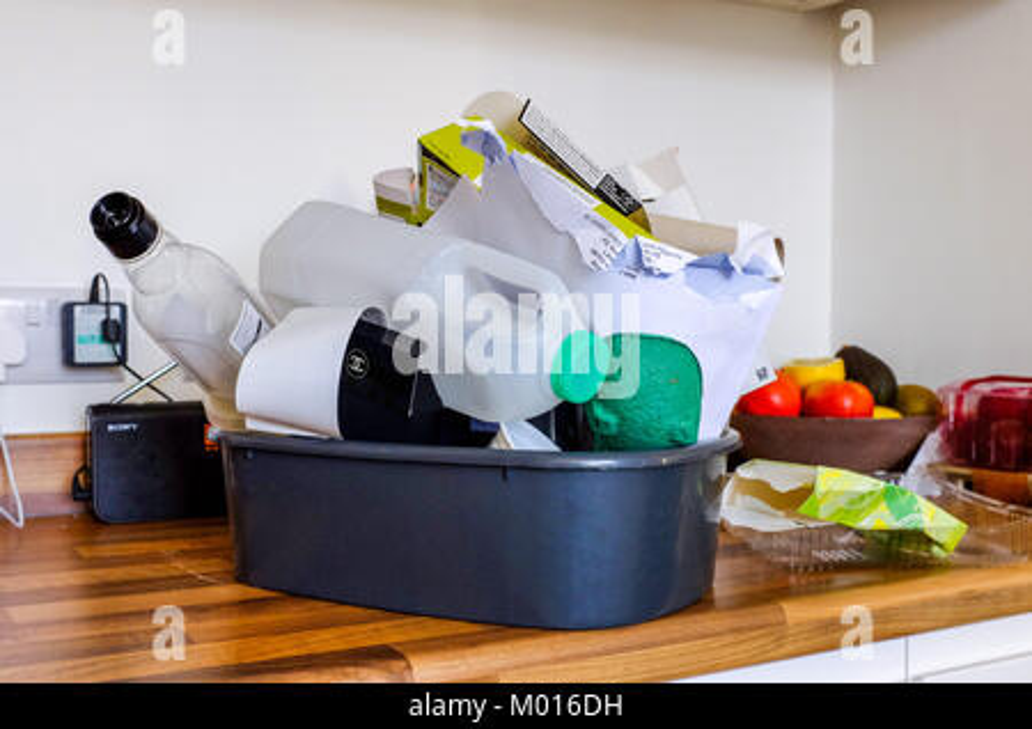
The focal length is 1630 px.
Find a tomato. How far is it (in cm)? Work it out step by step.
Location: (838, 400)
Opposite edges: (803, 400), (872, 402)
Apparent size = √((872 - 803)² + (402 - 400)²) = 69 px
Physical size ≈ 6.5 cm
Depth = focal length × physical size / apparent size = 1630 × 6.5 / 69 = 153.6 cm
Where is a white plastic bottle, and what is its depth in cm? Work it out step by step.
Location: (441, 308)
Opposite edges: (276, 234), (602, 381)
Apparent size = √((602 - 276)² + (381 - 234)²) = 358 px
Physical size ≈ 23.0 cm
Depth = focal length × physical size / apparent size = 1630 × 23.0 / 358 = 104.7 cm
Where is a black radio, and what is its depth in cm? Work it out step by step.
Location: (150, 464)
Opposite edges: (88, 459), (221, 468)
Apparent size = √((221 - 88)² + (468 - 459)²) = 133 px
Physical size ≈ 11.6 cm
Depth = focal length × physical size / apparent size = 1630 × 11.6 / 133 = 142.2 cm
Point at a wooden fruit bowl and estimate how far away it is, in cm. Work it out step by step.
Location: (833, 441)
Opposite edges: (741, 439), (923, 441)
Apparent size = √((923 - 741)² + (441 - 439)²) = 182 px
Physical size ≈ 16.9 cm
Depth = focal length × physical size / apparent size = 1630 × 16.9 / 182 = 151.4 cm
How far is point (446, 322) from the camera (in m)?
1.03
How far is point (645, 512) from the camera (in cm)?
103.4
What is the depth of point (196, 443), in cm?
142.8
